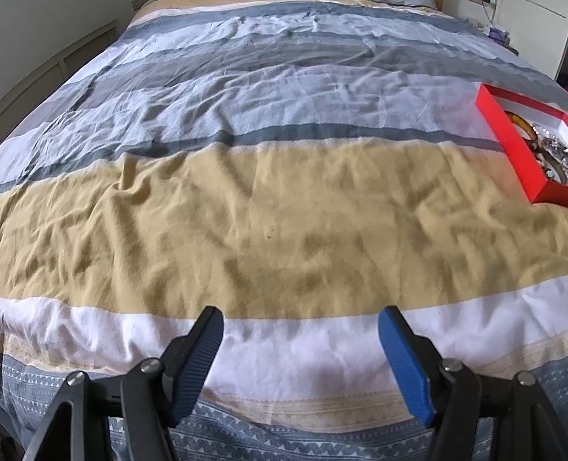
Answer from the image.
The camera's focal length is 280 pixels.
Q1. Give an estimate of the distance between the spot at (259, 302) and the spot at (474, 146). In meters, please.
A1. About 0.287 m, straight-line.

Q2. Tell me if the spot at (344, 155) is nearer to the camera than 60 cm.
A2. yes

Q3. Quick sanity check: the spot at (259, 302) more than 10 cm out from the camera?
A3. yes

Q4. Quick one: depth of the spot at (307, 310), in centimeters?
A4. Approximately 16.3 cm.

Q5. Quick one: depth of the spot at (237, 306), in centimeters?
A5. Around 16.6 cm.

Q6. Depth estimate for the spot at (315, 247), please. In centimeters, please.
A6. 18.3 cm or so.

